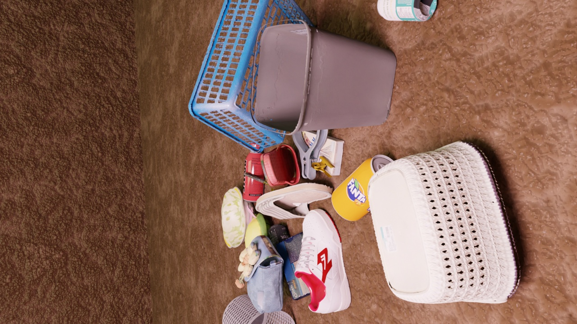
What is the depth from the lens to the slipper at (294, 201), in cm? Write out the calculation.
Edge pixels: (256, 210), (332, 190)
Actual size across the line of sight: about 19.7 cm
Size in pixels = sqrt((332 - 256)^2 + (210 - 190)^2) = 79 px
Focal length: about 410 px
Depth = focal length * actual size / size in pixels = 410 * 19.7 / 79 = 102.2 cm
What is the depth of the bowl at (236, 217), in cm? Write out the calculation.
Edge pixels: (235, 186), (240, 245)
Actual size across the line of sight: about 19.2 cm
Size in pixels = sqrt((240 - 235)^2 + (245 - 186)^2) = 59 px
Depth = focal length * actual size / size in pixels = 410 * 19.2 / 59 = 133.4 cm
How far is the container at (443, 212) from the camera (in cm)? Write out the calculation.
Edge pixels: (445, 145), (445, 303)
Actual size across the line of sight: about 24.2 cm
Size in pixels = 303 - 145 = 158 px
Depth = focal length * actual size / size in pixels = 410 * 24.2 / 158 = 62.8 cm
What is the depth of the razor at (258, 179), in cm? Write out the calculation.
Edge pixels: (243, 173), (269, 182)
Actual size across the line of sight: about 7.9 cm
Size in pixels = sqrt((269 - 243)^2 + (182 - 173)^2) = 28 px
Depth = focal length * actual size / size in pixels = 410 * 7.9 / 28 = 115.7 cm
